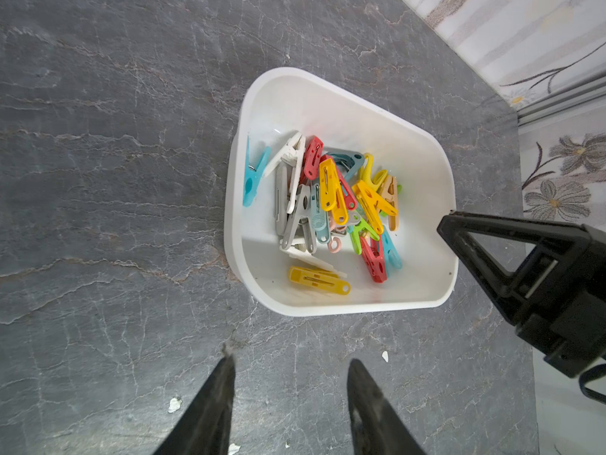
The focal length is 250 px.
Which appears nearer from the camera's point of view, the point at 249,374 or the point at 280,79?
the point at 280,79

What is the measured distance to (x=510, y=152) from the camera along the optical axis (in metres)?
0.569

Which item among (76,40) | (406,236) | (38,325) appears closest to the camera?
(38,325)

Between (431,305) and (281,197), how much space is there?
0.166 m

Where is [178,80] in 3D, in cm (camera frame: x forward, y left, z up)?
(19.7, 10.1, 11.0)

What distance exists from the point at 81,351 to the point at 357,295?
20.4 centimetres

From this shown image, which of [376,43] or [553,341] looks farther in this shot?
[376,43]

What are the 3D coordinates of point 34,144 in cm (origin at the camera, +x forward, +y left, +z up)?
(14.6, 16.5, 4.8)

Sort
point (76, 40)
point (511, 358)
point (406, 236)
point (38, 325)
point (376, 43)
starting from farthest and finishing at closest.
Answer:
point (511, 358), point (376, 43), point (406, 236), point (76, 40), point (38, 325)

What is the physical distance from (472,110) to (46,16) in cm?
58.8

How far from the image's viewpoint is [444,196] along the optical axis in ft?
0.923

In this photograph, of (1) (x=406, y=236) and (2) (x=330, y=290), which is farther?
(1) (x=406, y=236)

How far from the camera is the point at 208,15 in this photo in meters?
0.216

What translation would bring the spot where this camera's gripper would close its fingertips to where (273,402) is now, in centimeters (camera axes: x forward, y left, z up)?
(12.0, 2.0, -8.9)

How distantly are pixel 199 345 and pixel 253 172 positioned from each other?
13.3 cm

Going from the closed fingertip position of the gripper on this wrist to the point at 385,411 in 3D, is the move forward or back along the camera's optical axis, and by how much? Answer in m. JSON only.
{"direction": "back", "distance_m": 0.020}

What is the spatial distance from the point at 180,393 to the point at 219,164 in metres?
0.164

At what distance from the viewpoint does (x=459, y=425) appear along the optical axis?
36.2 centimetres

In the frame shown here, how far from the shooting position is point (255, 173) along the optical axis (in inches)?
8.35

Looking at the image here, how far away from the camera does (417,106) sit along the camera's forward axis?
1.263 ft

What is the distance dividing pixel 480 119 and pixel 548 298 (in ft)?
1.492

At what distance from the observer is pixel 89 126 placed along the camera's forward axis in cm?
16.2

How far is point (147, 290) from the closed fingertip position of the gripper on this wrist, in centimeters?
12.9

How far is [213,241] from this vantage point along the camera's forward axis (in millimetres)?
201

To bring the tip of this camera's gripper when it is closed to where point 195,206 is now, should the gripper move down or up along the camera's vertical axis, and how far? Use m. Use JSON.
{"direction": "up", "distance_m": 0.065}

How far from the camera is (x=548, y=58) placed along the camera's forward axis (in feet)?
1.709

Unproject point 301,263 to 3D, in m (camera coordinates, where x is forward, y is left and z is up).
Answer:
(0.239, 0.002, -0.031)
